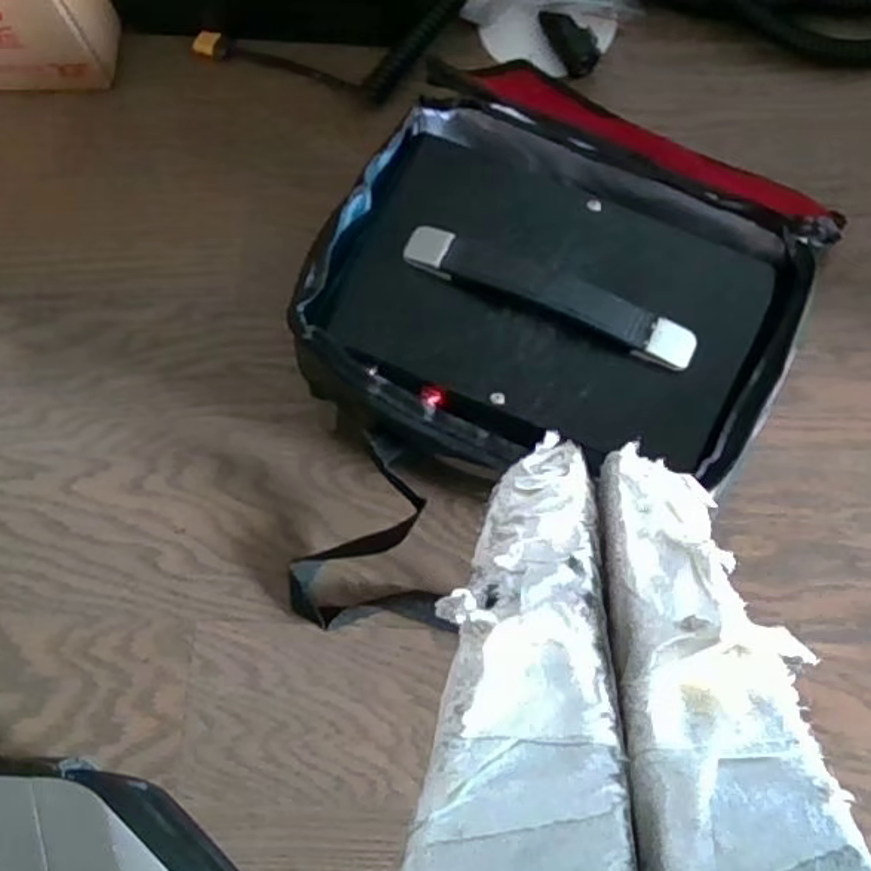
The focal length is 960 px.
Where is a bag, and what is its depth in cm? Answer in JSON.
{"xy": [555, 284], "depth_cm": 60.0}
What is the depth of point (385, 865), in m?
0.666
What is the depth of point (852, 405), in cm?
73.3
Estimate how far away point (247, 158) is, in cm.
81.1
